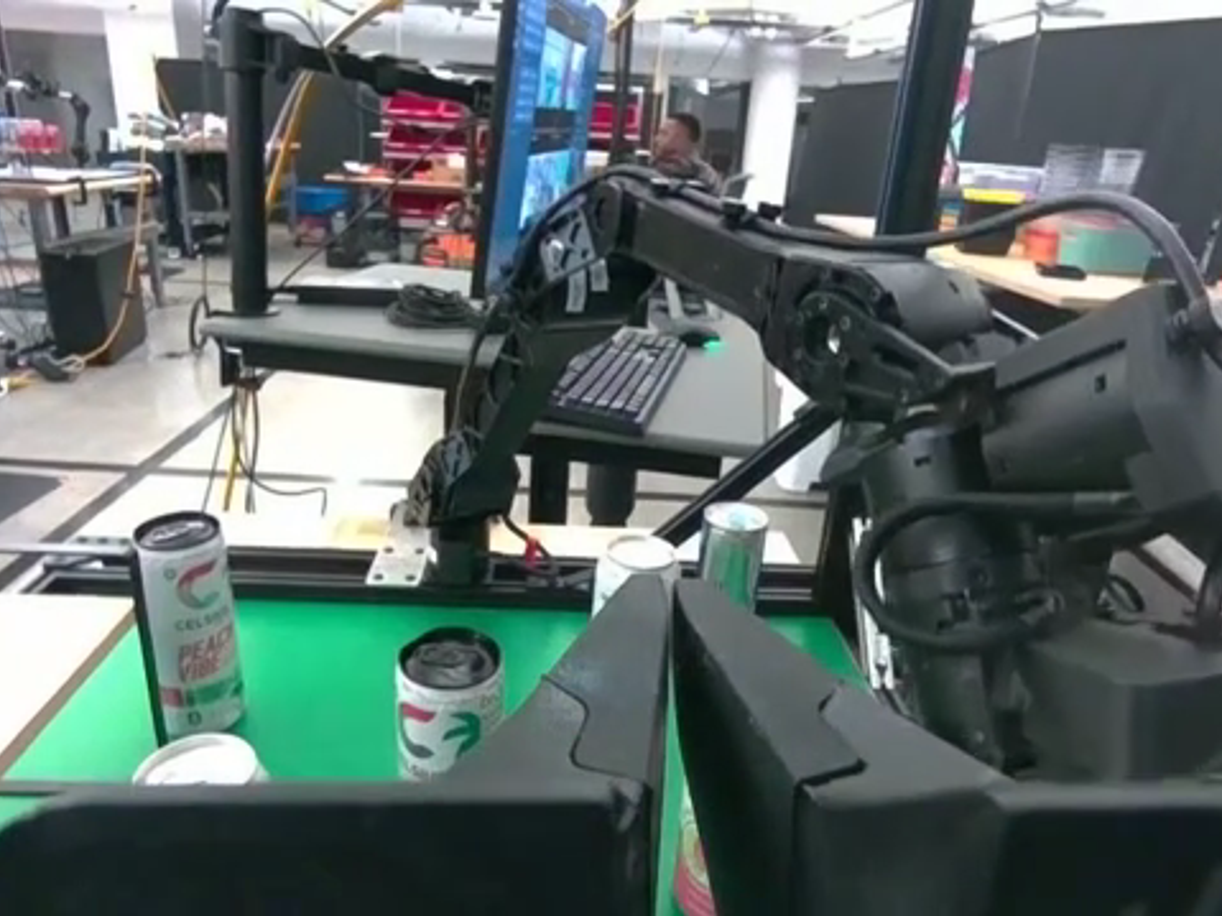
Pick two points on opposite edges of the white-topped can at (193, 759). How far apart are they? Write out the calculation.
Actual size ≈ 5.3 cm
Edge pixels: (146, 759), (256, 759)
Size in the image = 256 − 146 = 110 px
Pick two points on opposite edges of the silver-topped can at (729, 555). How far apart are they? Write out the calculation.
Actual size ≈ 5.1 cm
Edge pixels: (700, 552), (763, 559)
Size in the image = √((763 − 700)² + (559 − 552)²) = 63 px
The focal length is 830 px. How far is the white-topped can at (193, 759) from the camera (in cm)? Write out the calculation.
Distance = focal length × actual size / size in the image = 830 × 5.3 / 110 = 40.0 cm
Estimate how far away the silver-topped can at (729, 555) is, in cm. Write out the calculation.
Distance = focal length × actual size / size in the image = 830 × 5.1 / 63 = 67.2 cm
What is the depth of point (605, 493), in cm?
209.3
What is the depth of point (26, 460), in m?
2.99
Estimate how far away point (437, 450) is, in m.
0.72
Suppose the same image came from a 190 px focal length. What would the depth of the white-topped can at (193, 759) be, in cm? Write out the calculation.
Distance = focal length × actual size / size in the image = 190 × 5.3 / 110 = 9.2 cm
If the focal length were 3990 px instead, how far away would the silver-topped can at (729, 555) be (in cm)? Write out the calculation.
Distance = focal length × actual size / size in the image = 3990 × 5.1 / 63 = 323.0 cm
